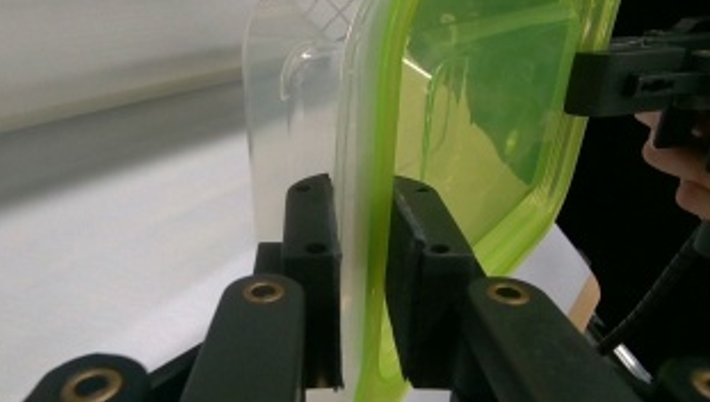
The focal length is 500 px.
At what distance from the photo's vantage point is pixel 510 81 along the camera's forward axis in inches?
7.75

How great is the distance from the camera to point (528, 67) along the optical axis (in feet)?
0.66

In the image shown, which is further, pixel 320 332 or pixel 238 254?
pixel 238 254

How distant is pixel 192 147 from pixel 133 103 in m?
0.04

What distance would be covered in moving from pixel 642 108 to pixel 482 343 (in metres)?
0.21

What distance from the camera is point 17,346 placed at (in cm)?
18.8

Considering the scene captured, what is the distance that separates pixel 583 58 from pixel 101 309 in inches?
9.38

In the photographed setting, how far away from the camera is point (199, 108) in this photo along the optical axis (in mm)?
312

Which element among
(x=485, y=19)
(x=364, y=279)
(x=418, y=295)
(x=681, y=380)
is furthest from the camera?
(x=485, y=19)

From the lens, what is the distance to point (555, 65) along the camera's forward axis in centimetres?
21.2

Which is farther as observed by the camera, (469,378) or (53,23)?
(53,23)

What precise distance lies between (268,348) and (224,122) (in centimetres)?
27.7

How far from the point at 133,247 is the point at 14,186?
0.197 feet

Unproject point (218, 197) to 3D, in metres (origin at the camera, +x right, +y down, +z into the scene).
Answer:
(-0.081, -0.002, 0.286)

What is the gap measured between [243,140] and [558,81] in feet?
0.62

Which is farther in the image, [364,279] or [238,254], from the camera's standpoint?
[238,254]

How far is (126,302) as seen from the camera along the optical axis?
0.734ft

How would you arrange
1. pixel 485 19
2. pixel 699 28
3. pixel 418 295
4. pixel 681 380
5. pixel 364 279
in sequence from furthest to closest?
pixel 699 28
pixel 485 19
pixel 364 279
pixel 418 295
pixel 681 380

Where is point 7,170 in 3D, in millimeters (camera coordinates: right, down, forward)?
(-163, -15, 222)

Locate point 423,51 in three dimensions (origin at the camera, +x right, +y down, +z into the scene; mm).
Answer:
(22, -49, 168)

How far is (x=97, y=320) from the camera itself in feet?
0.69

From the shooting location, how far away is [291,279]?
75mm

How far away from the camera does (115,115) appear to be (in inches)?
10.71
